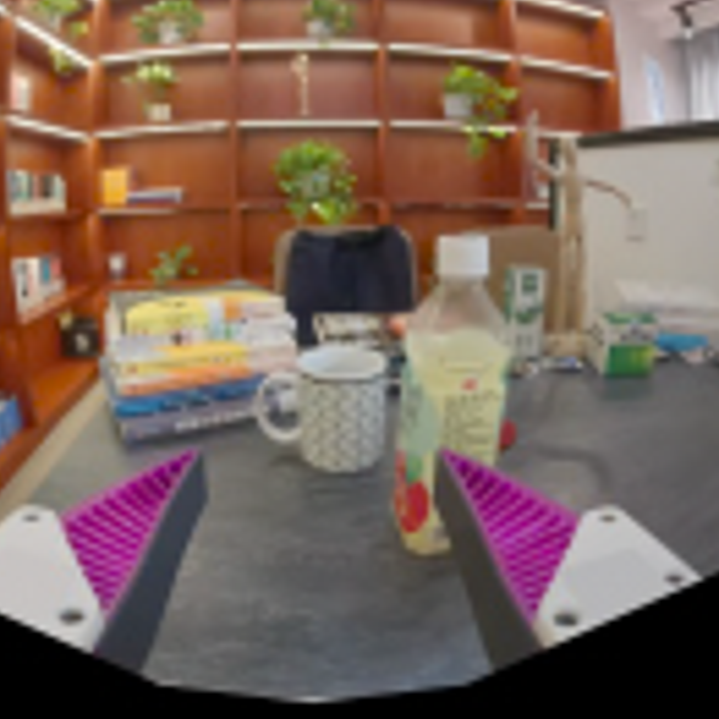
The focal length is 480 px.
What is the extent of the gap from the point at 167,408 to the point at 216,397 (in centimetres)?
5.7

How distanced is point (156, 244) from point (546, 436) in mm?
2609

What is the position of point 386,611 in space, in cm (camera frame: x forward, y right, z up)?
(27.0, 2.0, -16.1)

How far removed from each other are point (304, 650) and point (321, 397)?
8.63 inches

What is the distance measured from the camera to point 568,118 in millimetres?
2674

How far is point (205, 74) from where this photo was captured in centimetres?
226.4

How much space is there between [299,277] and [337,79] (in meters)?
1.768

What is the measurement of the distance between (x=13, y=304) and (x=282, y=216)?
61.12 inches

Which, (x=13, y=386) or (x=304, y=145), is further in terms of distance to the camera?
(x=304, y=145)

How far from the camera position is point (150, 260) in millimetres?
2593

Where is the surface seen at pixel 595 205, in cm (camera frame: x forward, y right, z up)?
(133.9, 76.5, 45.0)

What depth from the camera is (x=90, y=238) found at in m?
2.339

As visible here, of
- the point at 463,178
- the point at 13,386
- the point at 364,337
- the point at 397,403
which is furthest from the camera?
the point at 463,178

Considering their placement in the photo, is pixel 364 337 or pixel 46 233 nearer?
pixel 364 337

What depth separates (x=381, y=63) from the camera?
2255 mm

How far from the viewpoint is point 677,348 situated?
0.652m

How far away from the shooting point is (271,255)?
2.668 metres

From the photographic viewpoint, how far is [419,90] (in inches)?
97.32

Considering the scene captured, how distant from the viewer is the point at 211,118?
2.359 metres

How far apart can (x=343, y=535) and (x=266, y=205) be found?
94.35 inches

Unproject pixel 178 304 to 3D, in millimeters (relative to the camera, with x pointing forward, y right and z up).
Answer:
(561, -223, 63)

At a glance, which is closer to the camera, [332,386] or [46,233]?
[332,386]

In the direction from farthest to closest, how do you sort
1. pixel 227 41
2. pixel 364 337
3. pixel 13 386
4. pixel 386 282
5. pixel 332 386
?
1. pixel 227 41
2. pixel 13 386
3. pixel 386 282
4. pixel 364 337
5. pixel 332 386
